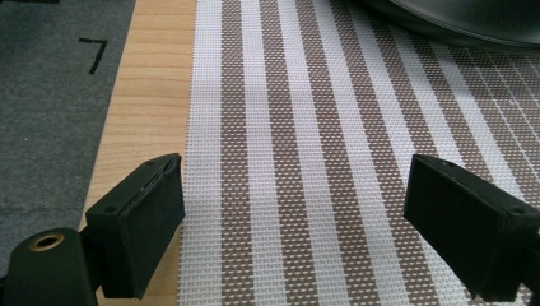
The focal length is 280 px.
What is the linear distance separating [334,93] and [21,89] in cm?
106.0

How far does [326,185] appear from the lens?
0.387 feet

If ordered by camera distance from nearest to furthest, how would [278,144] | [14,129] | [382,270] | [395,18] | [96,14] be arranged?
[382,270]
[278,144]
[395,18]
[14,129]
[96,14]

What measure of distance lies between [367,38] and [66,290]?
17.3 centimetres

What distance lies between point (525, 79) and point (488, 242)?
0.154m

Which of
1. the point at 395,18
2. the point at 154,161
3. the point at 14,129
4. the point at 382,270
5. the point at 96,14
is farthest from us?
the point at 96,14

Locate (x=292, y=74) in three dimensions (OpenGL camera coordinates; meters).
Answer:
(0.011, 0.041, -0.144)

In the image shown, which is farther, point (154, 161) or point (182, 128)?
point (182, 128)

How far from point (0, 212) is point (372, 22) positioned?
35.47 inches

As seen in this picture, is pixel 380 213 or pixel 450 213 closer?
pixel 450 213

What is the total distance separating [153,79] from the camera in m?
0.134

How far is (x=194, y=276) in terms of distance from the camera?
98 millimetres

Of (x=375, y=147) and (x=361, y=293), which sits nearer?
(x=361, y=293)

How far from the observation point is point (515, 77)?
0.160m

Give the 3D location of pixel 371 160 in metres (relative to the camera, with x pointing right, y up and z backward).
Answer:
(0.046, -0.003, -0.126)

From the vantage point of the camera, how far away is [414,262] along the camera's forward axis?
0.351 feet

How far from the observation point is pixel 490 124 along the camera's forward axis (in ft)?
0.467

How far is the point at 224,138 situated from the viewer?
123 millimetres

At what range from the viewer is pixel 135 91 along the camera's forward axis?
0.130 m

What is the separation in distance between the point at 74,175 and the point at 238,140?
0.789m

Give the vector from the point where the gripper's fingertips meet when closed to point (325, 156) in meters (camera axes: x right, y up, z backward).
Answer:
(0.015, 0.006, -0.011)

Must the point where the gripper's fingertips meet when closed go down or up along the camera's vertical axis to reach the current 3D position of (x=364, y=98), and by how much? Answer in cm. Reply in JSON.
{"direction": "up", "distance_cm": 3.5}

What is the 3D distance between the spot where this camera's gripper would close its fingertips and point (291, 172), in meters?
0.005

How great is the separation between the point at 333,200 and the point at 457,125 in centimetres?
8.1

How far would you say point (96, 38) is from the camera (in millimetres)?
953

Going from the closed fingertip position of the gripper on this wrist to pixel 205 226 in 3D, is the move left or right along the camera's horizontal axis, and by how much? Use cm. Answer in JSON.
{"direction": "left", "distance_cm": 3.4}

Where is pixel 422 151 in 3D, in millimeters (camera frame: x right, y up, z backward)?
(72, 1, -131)
